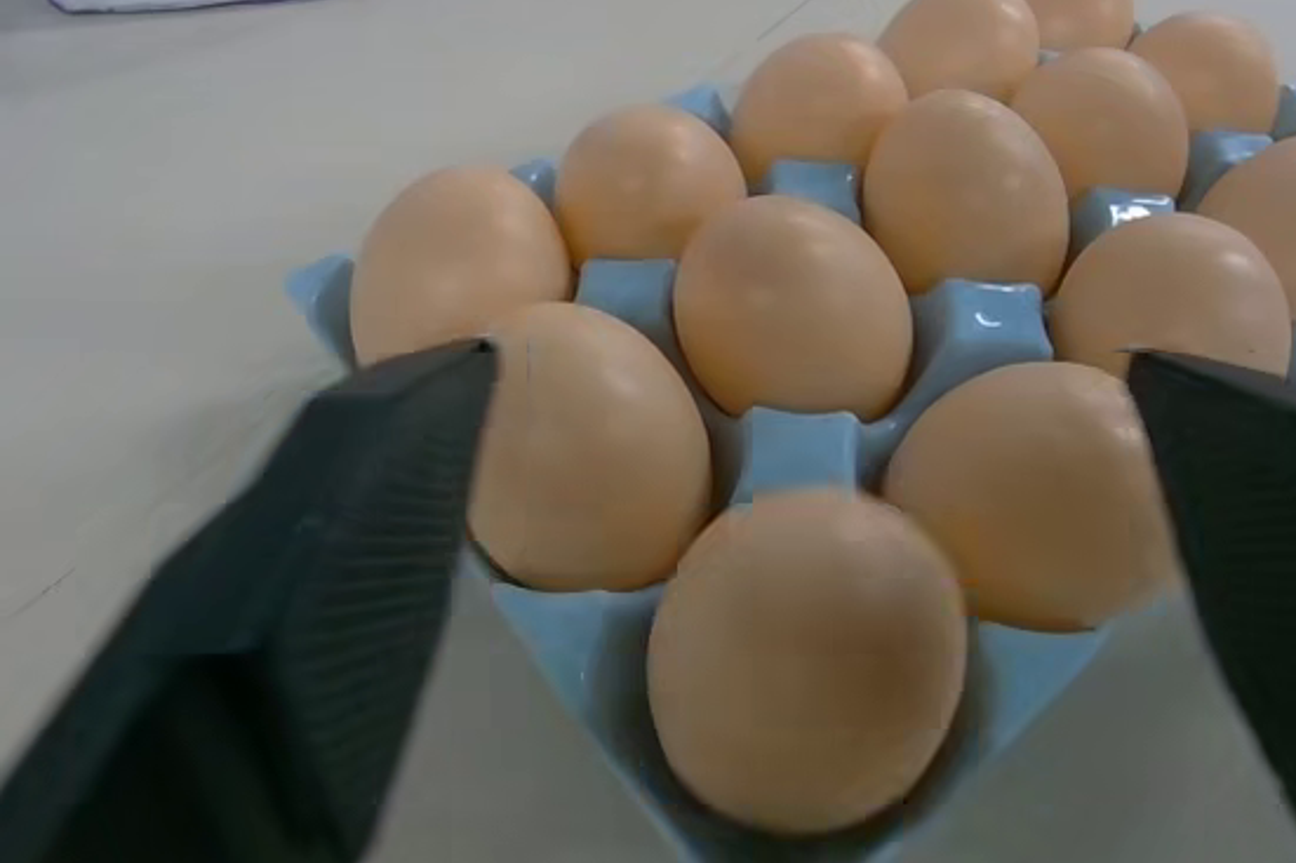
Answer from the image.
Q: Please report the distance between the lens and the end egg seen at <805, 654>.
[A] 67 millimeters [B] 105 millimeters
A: B
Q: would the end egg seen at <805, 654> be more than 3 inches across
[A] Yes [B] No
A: B
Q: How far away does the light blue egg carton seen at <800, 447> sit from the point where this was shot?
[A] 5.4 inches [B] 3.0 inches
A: A
